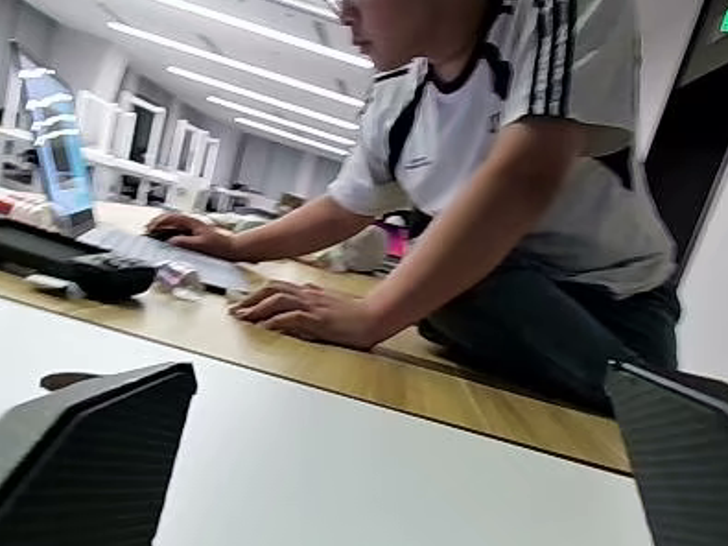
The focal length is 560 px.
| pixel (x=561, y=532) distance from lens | 12.1 inches. |
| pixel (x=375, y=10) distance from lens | 32.2 inches. |
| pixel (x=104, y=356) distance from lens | 16.3 inches. |
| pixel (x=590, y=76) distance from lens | 28.0 inches. |
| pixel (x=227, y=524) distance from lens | 9.2 inches. |
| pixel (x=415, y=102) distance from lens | 38.3 inches. |
